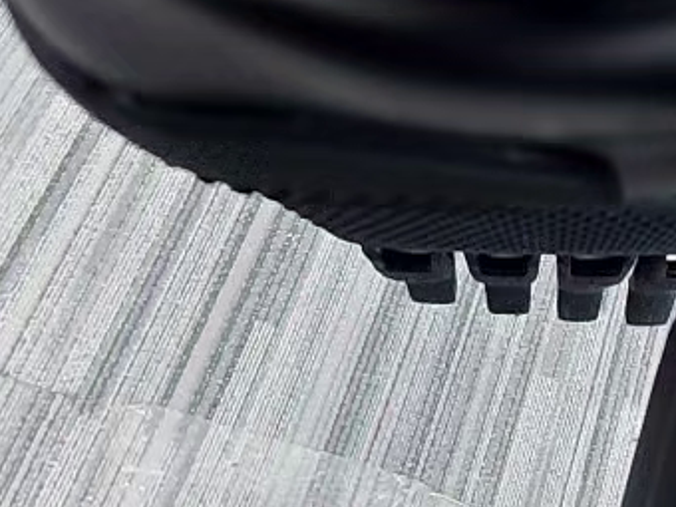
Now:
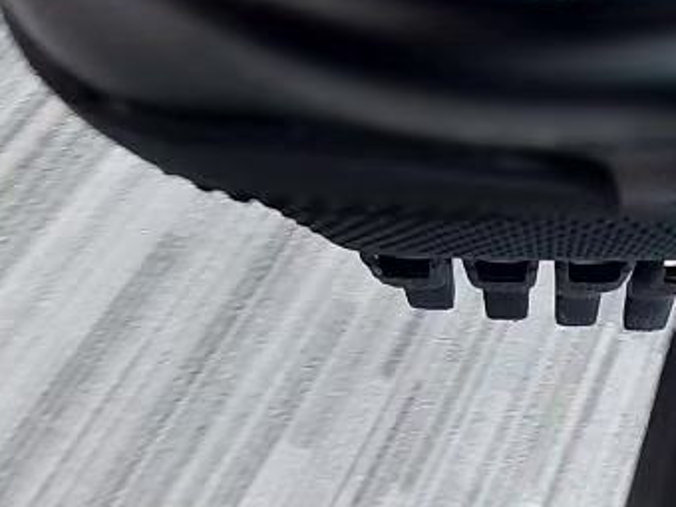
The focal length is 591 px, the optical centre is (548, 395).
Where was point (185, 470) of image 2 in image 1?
[475, 412]
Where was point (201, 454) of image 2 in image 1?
[483, 398]
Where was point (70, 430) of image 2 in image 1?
[387, 391]
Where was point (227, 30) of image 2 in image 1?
on the gripper
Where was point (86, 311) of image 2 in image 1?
[375, 294]
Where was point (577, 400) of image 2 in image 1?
out of view
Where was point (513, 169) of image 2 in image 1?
on the gripper
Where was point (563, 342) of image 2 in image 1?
out of view
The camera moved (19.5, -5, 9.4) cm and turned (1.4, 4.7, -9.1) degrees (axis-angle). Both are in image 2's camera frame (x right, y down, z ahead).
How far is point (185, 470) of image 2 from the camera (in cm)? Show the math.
In image 1: (475, 412)
Lens distortion: small
Corrected for the turn = (475, 412) rotated by (-1.4, -4.7, 9.1) degrees = (422, 411)
Parallax in x = 422 - 185 = 237 px
Pixels from centre = 422 - 548 = -126 px
Depth = (focal length · move right - pixels from centre · move ahead) / parallax = (591 · 19.5 - (-126) · 9.4) / 237 = (11524.5 - (-1184.4)) / 237 = 12708.9 / 237 = 53.6 cm
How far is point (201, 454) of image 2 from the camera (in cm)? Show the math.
In image 1: (483, 398)
Lens distortion: small
Corrected for the turn = (483, 398) rotated by (-1.4, -4.7, 9.1) degrees = (433, 398)
Parallax in x = 433 - 201 = 232 px
Pixels from centre = 433 - 548 = -115 px
Depth = (focal length · move right - pixels from centre · move ahead) / parallax = (591 · 19.5 - (-115) · 9.4) / 232 = (11524.5 - (-1081)) / 232 = 12605.5 / 232 = 54.3 cm
